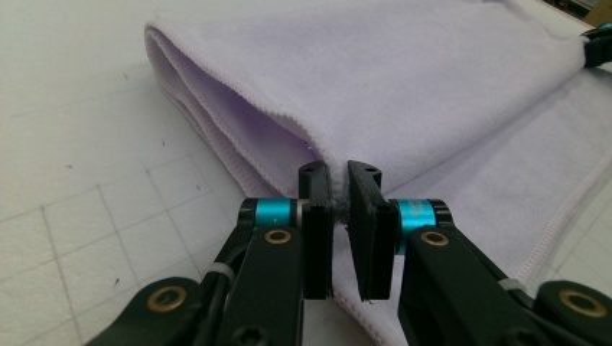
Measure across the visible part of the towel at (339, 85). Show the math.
True span: about 29.7 cm
Endpoints: (148, 26), (604, 168)
Apparent span = sqrt((604 - 148)^2 + (168 - 26)^2) = 478 px
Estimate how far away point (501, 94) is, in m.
0.226
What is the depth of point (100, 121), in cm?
15.3
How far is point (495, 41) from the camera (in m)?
0.289
